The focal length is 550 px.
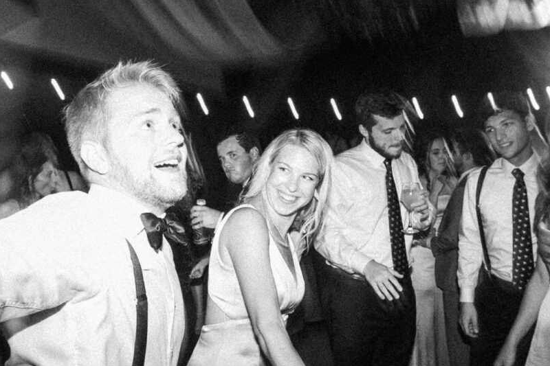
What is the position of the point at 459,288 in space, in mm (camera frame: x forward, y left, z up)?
(3256, -1070, -617)

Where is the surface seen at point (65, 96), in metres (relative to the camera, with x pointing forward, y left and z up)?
(8.79, 3.37, 1.39)

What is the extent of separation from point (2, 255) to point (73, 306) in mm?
202

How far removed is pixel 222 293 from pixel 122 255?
0.77 metres

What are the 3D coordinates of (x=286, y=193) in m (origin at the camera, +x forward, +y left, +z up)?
(2.17, -0.04, -0.04)

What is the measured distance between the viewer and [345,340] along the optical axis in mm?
3010

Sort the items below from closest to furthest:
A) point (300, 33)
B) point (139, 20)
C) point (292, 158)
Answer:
point (292, 158)
point (139, 20)
point (300, 33)

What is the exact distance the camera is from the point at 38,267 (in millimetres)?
1023

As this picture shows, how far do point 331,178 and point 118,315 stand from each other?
4.91ft

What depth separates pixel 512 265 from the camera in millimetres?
2866

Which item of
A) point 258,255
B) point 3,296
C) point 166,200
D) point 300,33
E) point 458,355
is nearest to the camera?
point 3,296

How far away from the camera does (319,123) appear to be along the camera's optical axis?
10.2m

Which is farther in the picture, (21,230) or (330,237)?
(330,237)

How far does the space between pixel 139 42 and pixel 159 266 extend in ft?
25.8

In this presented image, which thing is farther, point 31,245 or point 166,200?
point 166,200

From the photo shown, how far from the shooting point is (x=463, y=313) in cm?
306

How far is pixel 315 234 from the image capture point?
9.28 ft

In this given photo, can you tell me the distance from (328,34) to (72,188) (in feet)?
22.5

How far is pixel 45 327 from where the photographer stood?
110 cm

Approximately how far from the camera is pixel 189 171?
268 cm

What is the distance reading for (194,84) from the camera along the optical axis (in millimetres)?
10366

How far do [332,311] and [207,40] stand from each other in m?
7.33

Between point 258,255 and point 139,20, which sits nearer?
point 258,255
